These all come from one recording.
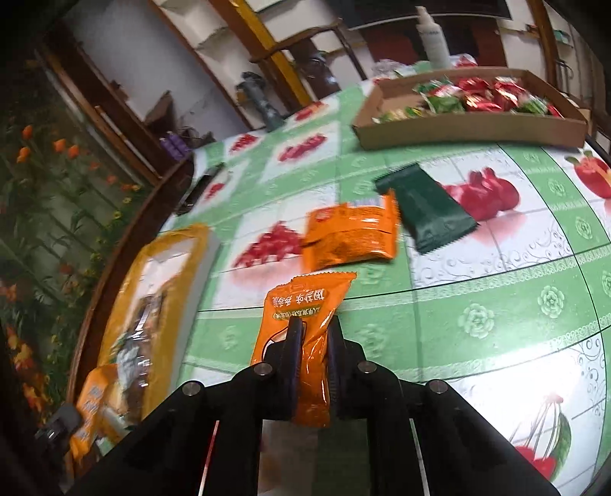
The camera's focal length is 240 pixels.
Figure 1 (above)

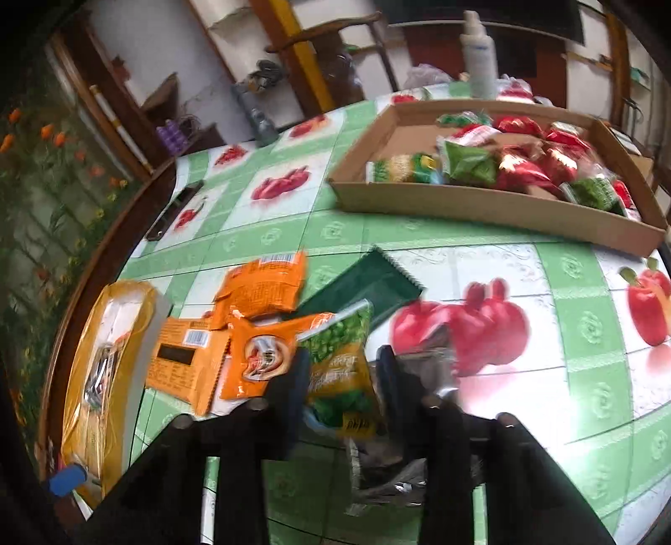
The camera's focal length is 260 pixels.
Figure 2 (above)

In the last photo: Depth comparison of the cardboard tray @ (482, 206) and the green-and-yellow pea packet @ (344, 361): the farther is the cardboard tray.
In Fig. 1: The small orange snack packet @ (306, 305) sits 125 mm from the camera.
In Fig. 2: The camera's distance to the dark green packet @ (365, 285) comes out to 171 mm.
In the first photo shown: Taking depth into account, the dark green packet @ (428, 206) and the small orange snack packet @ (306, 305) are 122 mm apart.
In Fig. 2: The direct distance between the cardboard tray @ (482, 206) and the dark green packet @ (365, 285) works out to 104 mm.
